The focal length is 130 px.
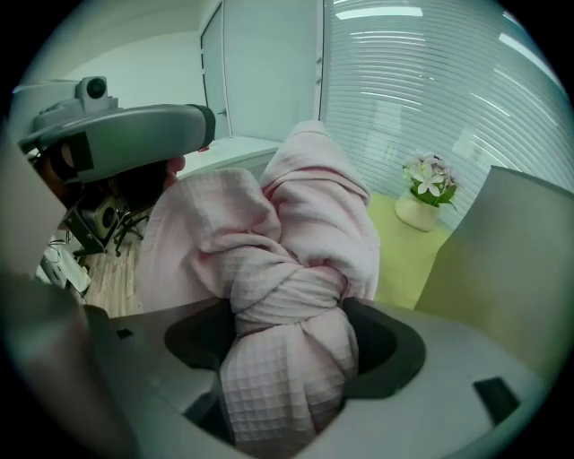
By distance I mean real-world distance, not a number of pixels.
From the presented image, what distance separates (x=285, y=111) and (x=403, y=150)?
1.988 ft

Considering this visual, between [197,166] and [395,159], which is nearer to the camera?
[395,159]

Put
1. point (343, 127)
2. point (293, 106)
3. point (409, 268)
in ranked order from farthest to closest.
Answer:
point (293, 106) > point (343, 127) > point (409, 268)

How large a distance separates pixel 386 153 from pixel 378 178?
0.338 feet

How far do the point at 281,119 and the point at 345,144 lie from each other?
1.378 ft

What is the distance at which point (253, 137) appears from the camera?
3.024 ft

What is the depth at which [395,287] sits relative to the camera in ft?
0.612

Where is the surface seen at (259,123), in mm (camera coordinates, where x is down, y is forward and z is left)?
(-742, 797, 197)

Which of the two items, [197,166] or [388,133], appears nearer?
[388,133]

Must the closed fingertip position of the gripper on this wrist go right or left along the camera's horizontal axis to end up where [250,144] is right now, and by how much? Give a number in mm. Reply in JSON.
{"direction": "left", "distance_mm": 216}

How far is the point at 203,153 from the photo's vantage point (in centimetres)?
63.4

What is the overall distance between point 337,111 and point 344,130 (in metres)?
0.087

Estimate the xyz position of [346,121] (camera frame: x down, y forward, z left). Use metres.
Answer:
(-0.435, 0.436, -0.238)

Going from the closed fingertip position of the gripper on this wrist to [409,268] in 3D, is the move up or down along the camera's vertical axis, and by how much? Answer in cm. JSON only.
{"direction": "down", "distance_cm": 2.6}

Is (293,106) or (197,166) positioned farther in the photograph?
(293,106)

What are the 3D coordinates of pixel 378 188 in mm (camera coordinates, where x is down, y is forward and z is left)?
(-167, 487, -373)

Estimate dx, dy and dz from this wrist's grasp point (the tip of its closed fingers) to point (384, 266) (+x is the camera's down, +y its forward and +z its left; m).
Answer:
(0.018, 0.110, -0.187)

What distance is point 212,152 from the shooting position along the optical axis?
2.079 feet

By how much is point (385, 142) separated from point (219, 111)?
1.730 metres

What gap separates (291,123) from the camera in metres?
0.616

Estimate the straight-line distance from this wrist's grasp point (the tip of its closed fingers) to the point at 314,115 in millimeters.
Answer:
700

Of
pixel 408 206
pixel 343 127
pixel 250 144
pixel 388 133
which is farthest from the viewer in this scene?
pixel 250 144

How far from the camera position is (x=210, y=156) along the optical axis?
582 millimetres

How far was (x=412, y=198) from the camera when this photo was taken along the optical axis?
0.271 m

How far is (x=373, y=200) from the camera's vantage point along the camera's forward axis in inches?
15.04

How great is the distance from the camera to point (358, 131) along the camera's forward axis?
427mm

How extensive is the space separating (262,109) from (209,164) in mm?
578
